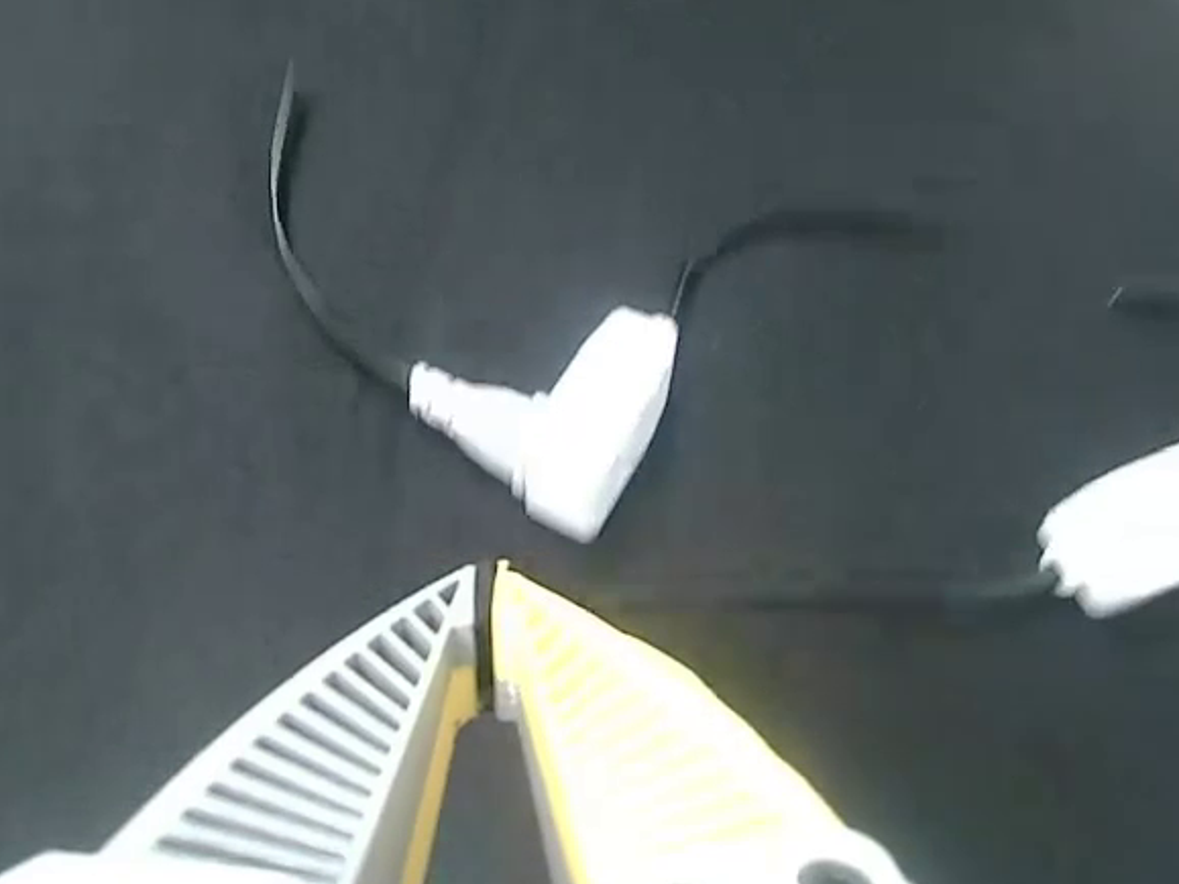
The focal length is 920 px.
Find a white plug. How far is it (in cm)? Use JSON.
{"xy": [1120, 540], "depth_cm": 23.8}
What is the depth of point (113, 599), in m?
0.217
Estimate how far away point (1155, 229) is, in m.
0.318
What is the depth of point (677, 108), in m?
0.314
